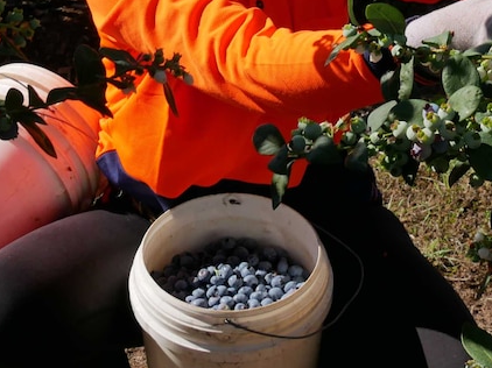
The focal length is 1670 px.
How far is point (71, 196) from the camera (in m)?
2.394
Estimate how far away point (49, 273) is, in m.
2.193
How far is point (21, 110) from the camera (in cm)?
156.7
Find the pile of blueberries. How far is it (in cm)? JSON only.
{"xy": [231, 275], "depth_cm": 216.8}
